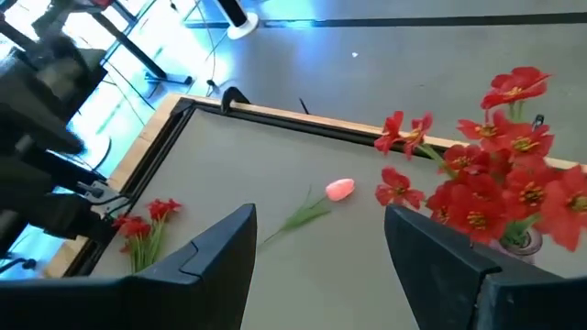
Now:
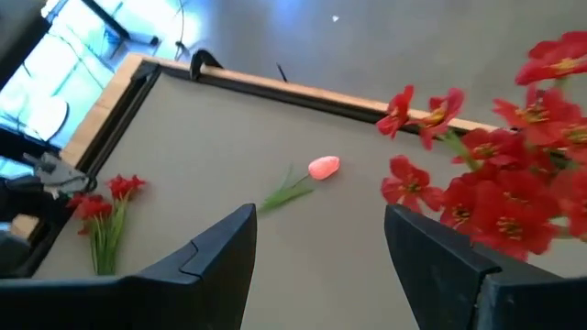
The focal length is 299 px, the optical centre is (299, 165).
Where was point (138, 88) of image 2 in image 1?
[176, 122]
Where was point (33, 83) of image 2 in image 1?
[81, 121]
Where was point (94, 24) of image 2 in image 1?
[137, 67]
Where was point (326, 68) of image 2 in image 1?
[347, 101]
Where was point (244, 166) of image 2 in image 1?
[268, 189]
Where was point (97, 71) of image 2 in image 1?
[140, 108]
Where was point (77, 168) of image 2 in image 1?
[121, 193]
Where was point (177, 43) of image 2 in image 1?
[208, 82]
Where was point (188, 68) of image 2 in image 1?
[219, 103]
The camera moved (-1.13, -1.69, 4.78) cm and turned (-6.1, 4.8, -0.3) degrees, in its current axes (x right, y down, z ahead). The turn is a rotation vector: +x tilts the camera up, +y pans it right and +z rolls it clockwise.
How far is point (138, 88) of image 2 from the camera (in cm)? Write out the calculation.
In image 1: (176, 122)
Lens distortion: small
With the camera's turn undone = (176, 122) rotated by (6.1, -4.8, 0.3) degrees = (143, 86)
Disparity in x = 143 − 138 = 5 px, too small to triangulate
Depth by eye ≈ 70.3 cm
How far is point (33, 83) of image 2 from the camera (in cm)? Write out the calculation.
In image 1: (81, 121)
Lens distortion: small
With the camera's turn undone = (81, 121) rotated by (6.1, -4.8, 0.3) degrees = (35, 82)
Disparity in x = 35 − 33 = 2 px, too small to triangulate
Depth by eye ≈ 262.1 cm
